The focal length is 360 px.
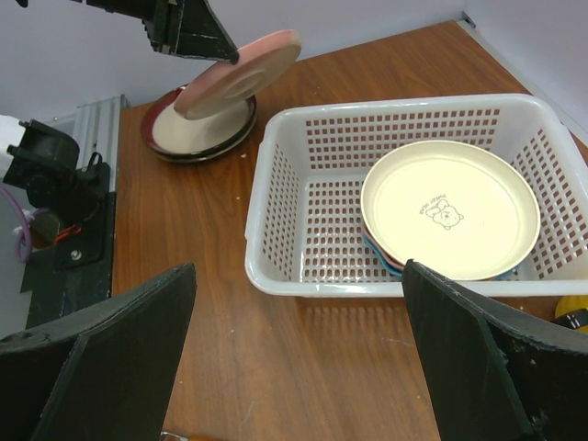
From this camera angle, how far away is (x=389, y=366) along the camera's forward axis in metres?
0.388

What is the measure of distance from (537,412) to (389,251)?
0.326 meters

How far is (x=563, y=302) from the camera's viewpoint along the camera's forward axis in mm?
367

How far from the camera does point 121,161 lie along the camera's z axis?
629mm

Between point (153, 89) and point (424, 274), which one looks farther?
point (153, 89)

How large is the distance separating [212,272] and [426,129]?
0.340m

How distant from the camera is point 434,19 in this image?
75.6 cm

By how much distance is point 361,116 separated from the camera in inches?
18.51

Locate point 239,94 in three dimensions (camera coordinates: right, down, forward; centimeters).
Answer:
(-8.6, -18.2, 49.7)

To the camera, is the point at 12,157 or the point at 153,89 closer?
the point at 12,157

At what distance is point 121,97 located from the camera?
73.1 centimetres

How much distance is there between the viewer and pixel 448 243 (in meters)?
0.410

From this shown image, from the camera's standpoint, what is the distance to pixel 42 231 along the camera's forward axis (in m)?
0.545

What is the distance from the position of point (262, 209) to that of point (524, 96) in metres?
0.346

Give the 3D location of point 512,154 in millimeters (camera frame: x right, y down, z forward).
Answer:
(274, -93, 466)

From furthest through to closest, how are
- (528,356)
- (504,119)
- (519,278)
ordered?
1. (504,119)
2. (519,278)
3. (528,356)

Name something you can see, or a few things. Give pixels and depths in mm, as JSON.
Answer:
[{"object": "red-rimmed plate", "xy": [197, 133], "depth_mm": 624}]

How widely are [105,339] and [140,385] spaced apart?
25 mm
